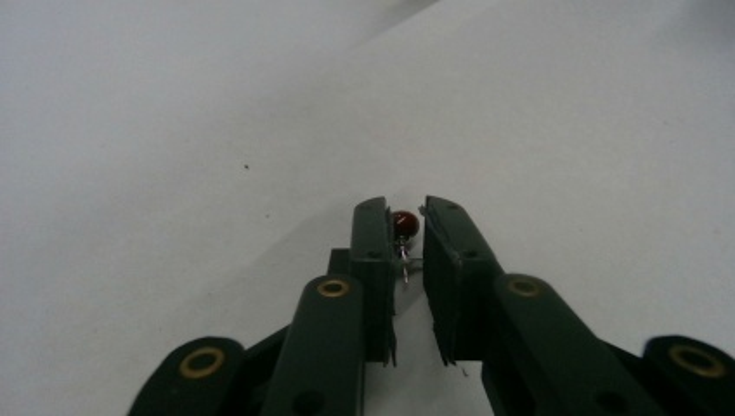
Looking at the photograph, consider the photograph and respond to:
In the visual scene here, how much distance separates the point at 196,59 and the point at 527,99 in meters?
0.130

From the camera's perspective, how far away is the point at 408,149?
0.133 m

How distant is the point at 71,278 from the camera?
10.2 cm

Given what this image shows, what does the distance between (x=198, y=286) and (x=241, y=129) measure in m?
0.056

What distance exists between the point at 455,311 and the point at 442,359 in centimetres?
3.1

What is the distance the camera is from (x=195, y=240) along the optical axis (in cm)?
11.1

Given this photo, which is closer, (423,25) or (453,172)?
(453,172)

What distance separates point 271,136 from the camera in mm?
130

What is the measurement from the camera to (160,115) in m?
0.130

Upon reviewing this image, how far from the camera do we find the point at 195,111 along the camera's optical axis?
0.132 metres

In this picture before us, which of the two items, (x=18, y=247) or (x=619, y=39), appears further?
(x=619, y=39)

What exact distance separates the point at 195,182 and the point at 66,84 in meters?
0.065

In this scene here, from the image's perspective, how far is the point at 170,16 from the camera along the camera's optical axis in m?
0.153

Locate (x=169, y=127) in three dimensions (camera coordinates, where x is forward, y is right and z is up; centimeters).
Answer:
(12.8, -6.8, 2.8)

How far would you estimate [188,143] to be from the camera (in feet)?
0.413

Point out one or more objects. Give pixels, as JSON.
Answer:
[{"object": "thin metal wire", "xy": [404, 253]}]

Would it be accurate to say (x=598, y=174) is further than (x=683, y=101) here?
No

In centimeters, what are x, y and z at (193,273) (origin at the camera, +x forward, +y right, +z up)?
(10.6, -4.9, -1.8)
